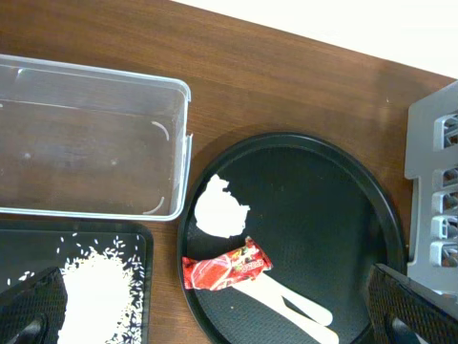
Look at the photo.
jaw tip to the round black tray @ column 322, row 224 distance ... 442 mm.
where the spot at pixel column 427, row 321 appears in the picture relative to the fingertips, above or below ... Below.
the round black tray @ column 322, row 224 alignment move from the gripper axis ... 165 mm to the right; 224 mm down.
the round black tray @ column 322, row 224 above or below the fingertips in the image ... Above.
